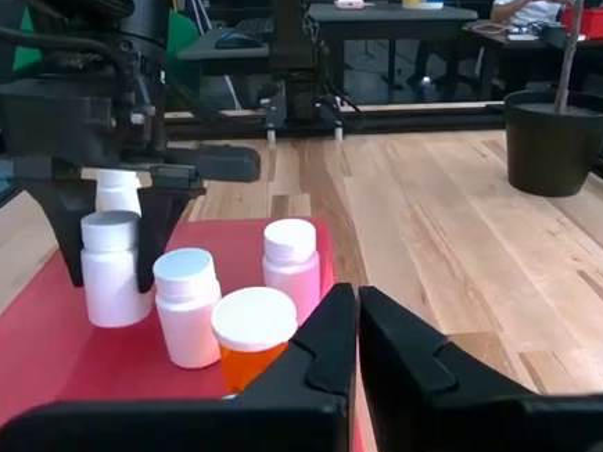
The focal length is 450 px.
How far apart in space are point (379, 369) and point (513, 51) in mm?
3126

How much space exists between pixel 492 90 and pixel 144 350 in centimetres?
339.8

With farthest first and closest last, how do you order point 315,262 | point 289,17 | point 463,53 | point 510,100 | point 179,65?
1. point 463,53
2. point 179,65
3. point 289,17
4. point 510,100
5. point 315,262

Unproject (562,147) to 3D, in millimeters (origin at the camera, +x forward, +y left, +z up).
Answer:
(471, -282, 85)

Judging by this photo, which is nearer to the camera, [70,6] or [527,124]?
[70,6]

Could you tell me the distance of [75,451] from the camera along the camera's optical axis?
3.5 centimetres

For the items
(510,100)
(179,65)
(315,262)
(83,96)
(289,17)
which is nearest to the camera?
(83,96)

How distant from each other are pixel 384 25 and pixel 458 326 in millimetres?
1124

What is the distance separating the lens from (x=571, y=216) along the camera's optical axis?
46.4 cm

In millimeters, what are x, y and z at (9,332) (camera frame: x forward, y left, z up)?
(335, 215, -78)

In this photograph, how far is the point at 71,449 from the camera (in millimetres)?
35

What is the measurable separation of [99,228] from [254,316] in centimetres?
11.9

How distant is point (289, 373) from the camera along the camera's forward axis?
6.3cm

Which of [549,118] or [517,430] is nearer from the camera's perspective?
[517,430]

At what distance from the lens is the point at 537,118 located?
470 mm

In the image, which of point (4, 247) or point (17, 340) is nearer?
point (17, 340)

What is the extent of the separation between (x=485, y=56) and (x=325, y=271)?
3244mm

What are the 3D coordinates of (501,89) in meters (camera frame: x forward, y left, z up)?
(3.186, -1.451, 0.990)

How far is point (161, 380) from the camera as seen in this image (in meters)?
0.291

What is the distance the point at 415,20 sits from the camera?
1243 mm

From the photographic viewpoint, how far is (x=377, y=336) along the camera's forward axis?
0.079 m

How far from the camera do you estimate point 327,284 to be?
37.4 cm

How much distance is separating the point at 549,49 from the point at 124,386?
3.181 metres
